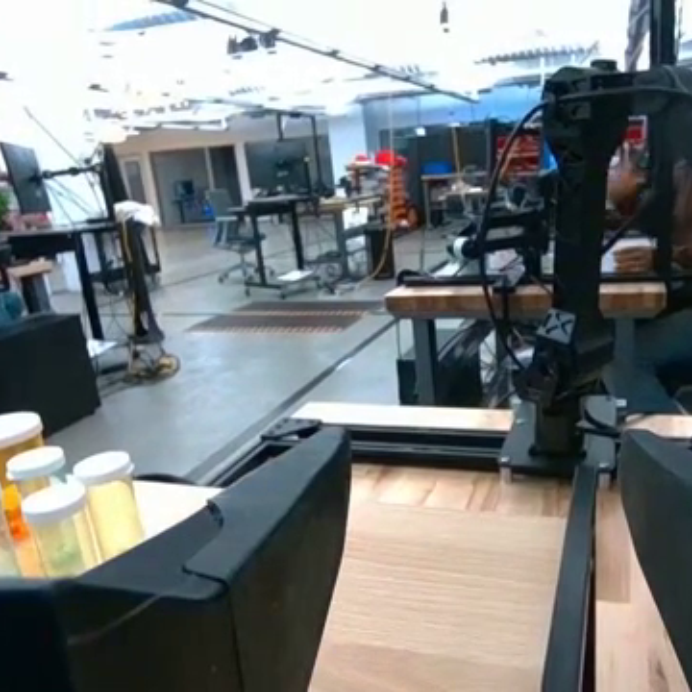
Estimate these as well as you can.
If you guide a person facing the camera toward the pale yellow bottle at (104, 469) by clock directions, with 12 straight ahead, is it closer to 3 o'clock or 9 o'clock?
3 o'clock
From the camera's perspective, if the gripper moves sideways to knock the white cap at (2, 431) aside, is the gripper side farthest from the white cap at (2, 431) its right or left?
right
